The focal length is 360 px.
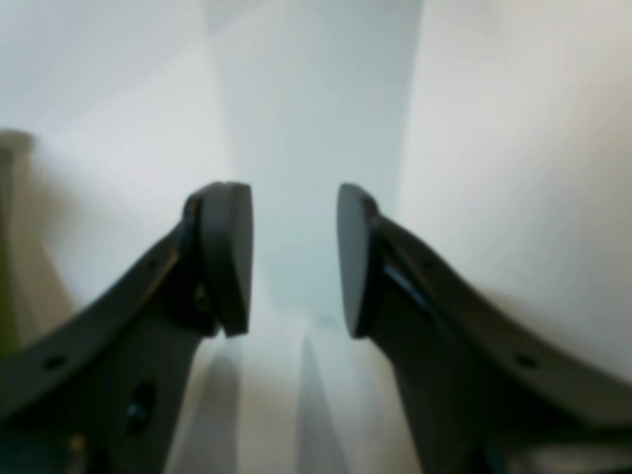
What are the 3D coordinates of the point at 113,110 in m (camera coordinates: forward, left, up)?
(0.195, 0.114, 0.071)

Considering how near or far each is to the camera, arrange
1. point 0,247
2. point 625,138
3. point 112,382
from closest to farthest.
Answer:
point 112,382 < point 0,247 < point 625,138

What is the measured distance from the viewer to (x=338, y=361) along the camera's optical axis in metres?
0.162

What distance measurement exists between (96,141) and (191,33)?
0.088 meters

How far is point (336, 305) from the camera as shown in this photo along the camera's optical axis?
169mm

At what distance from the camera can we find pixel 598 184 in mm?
199

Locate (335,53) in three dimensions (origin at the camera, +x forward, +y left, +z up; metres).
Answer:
(0.217, -0.011, 0.110)

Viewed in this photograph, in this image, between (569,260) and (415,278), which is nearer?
(415,278)

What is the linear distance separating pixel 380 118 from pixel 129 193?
0.463 ft

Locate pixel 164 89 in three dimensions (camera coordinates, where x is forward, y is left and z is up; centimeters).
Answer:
(20.2, 8.7, 8.4)

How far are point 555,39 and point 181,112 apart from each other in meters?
0.231

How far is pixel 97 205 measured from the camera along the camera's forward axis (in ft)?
0.582

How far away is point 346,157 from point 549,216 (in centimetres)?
10.7

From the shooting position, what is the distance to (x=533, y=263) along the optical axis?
0.182 metres

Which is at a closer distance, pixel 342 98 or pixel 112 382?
pixel 112 382

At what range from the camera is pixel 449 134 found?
0.667ft

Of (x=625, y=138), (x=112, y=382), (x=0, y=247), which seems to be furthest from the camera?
(x=625, y=138)

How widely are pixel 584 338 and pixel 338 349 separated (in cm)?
11.3

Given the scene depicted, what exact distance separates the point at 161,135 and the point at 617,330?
245 mm

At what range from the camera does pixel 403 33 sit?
0.225 metres

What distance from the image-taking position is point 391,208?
0.187 metres

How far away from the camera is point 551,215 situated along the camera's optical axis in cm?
19.1

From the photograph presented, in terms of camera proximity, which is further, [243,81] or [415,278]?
[243,81]
